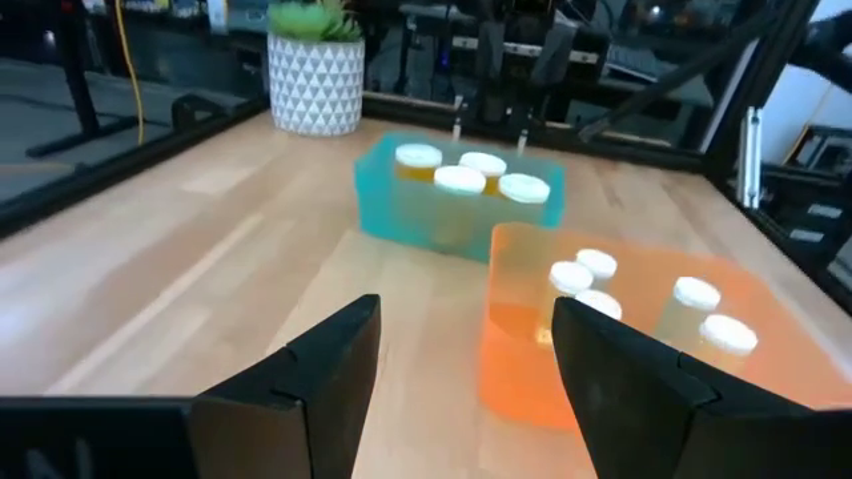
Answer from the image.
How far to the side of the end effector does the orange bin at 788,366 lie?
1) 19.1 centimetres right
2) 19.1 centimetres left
1)
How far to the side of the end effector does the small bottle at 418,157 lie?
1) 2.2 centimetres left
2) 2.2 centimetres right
1)
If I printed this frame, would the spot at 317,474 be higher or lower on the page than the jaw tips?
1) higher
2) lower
2)
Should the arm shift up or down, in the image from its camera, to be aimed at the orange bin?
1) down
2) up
1)
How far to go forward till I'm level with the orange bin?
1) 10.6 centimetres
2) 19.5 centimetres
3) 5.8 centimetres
1)
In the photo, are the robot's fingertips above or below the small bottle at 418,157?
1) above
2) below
2)
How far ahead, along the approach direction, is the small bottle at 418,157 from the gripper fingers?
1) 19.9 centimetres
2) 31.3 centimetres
2)
